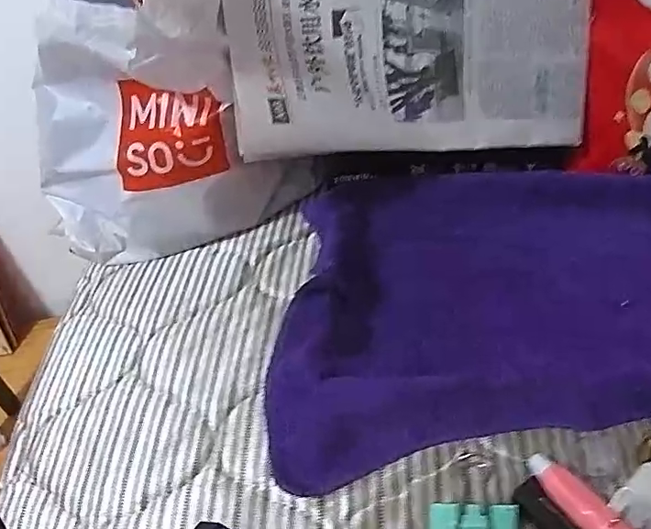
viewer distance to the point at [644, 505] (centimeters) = 21.2
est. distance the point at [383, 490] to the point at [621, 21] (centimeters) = 37.1
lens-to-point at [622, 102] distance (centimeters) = 39.5
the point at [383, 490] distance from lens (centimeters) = 27.7
